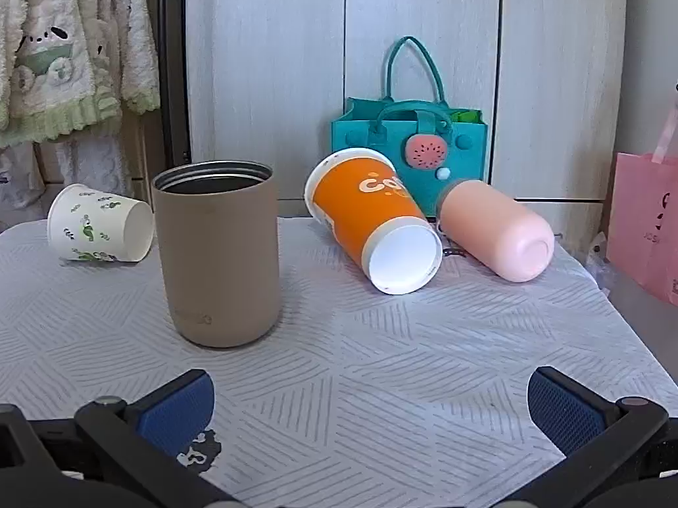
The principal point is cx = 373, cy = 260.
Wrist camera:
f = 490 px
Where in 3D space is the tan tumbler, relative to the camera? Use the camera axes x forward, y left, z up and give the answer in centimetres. (26.4, 8.3, 0.6)
